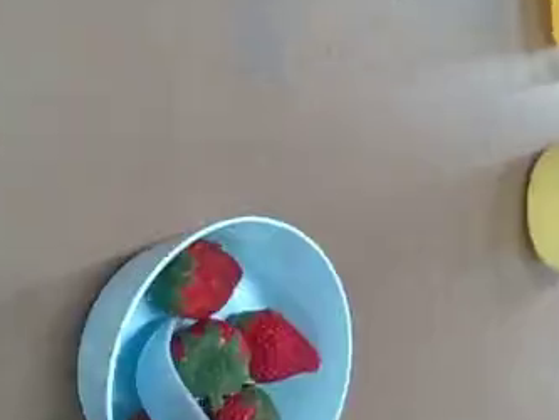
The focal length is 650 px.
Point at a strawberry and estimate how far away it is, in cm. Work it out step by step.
Location: (282, 353)
Edges: (263, 311), (289, 377)
Apparent size = √((289 - 263)² + (377 - 311)²) = 71 px
Real size ≈ 3.0 cm
Distance from the camera = focal length · real size / apparent size = 650 · 3.0 / 71 = 27.5 cm
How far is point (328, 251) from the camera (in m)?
0.345
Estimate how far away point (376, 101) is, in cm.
36.5
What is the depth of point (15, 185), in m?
0.228
